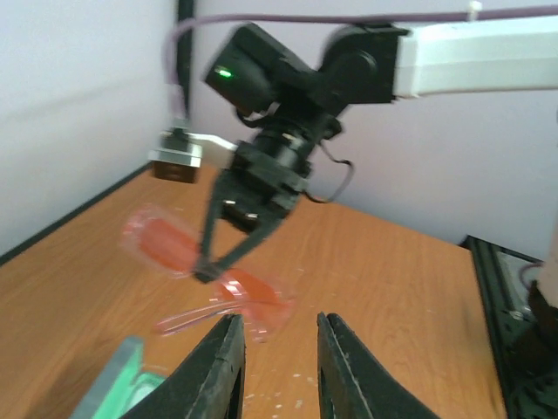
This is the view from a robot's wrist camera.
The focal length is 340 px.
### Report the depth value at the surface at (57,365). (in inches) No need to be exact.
15 in

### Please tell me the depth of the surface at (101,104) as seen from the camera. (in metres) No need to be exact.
0.60 m

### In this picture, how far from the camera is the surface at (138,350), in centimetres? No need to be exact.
34 cm

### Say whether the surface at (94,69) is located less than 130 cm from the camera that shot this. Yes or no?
yes

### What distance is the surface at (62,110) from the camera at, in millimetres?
529 mm

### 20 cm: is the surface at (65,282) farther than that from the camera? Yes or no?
yes

